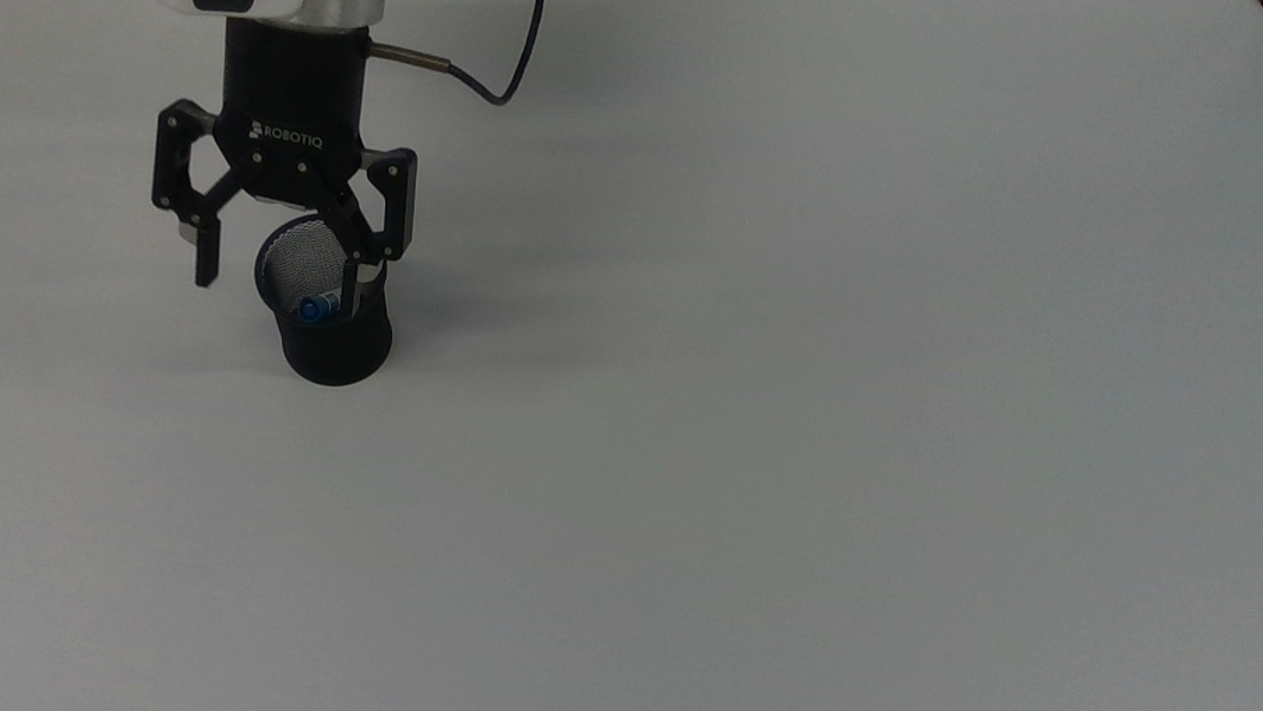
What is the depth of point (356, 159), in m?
0.69
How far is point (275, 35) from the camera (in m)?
0.64
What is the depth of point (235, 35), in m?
0.65
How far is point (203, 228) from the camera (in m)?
0.72
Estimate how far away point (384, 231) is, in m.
0.70
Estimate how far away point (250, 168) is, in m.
0.69
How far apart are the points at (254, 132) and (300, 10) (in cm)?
8.8
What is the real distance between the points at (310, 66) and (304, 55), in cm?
0.7
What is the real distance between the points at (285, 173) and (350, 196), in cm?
4.2
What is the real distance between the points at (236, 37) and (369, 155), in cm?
9.3
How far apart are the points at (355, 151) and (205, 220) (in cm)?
9.9
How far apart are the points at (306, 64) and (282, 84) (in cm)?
1.6
